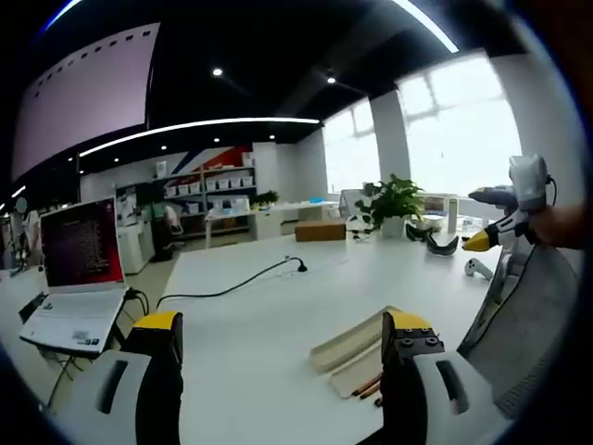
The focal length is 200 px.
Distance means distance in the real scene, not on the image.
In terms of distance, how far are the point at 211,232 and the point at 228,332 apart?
16.976 feet

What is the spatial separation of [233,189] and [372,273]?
546.1 centimetres

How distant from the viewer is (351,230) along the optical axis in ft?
3.600

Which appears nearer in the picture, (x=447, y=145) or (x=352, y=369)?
(x=352, y=369)

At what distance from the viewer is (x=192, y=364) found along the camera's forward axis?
0.290 metres

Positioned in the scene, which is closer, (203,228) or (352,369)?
(352,369)

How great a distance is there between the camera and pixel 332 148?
14.732ft

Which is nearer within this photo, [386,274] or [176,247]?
[386,274]

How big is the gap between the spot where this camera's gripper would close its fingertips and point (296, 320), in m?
0.377

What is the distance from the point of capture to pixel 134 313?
153.3 cm

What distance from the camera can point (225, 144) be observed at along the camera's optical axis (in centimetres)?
563.9

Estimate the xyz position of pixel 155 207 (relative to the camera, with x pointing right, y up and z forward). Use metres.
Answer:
(-2.904, 0.388, 3.537)

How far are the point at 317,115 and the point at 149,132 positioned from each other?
13.791 ft

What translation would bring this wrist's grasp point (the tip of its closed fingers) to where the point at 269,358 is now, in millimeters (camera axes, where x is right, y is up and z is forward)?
(-37, -215, 201)

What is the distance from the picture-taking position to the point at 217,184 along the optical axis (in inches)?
216.27

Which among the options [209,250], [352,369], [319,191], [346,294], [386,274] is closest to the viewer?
[352,369]

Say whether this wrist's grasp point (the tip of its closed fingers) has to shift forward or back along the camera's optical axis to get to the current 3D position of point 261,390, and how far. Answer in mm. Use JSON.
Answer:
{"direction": "forward", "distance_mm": 118}

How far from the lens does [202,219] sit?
5.391m

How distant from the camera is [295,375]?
0.278 meters

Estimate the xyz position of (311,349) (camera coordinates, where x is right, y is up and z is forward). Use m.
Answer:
(0.043, -0.235, 0.315)

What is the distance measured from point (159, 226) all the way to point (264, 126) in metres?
4.078

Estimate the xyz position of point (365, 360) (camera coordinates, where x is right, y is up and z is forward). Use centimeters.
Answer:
(14.5, -25.5, 28.6)

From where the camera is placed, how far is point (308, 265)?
2.616 ft

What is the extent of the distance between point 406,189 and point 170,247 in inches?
182.60

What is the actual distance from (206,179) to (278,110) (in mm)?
2938

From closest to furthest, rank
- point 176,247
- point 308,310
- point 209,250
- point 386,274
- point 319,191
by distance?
point 308,310 < point 386,274 < point 209,250 < point 176,247 < point 319,191

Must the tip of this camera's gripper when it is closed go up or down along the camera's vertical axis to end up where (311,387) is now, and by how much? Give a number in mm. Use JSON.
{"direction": "down", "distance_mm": 222}
